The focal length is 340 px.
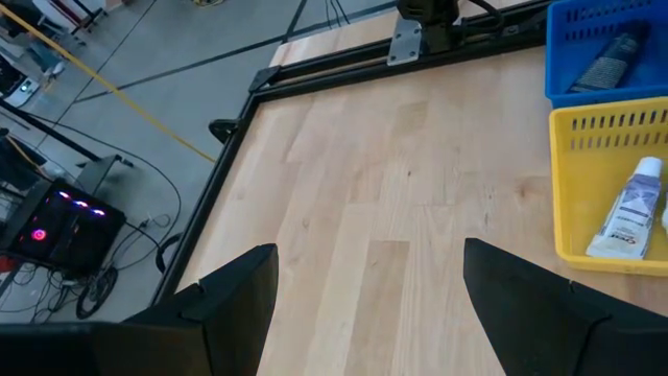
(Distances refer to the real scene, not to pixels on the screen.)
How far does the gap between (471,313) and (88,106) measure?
5052 millimetres

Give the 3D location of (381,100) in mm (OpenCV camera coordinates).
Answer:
(69, -140, 524)

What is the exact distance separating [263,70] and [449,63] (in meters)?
0.383

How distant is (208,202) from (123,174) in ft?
8.563

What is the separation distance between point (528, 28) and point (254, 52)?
2.702m

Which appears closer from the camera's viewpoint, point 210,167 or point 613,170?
point 613,170

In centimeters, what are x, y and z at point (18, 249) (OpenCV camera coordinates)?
(-176.0, 31.8, 185.0)

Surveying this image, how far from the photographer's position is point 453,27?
0.475 metres

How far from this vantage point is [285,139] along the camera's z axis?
0.580 m

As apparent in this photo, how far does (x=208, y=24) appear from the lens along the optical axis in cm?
368.9

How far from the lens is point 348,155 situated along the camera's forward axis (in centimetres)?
49.4

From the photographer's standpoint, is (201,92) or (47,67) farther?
(47,67)

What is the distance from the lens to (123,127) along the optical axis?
3.224 metres

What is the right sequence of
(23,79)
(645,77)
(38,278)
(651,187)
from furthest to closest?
(23,79)
(38,278)
(645,77)
(651,187)

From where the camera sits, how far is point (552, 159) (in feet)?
0.978

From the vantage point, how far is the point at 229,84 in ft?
8.853

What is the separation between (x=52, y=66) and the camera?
487.6cm

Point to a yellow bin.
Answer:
(569,198)
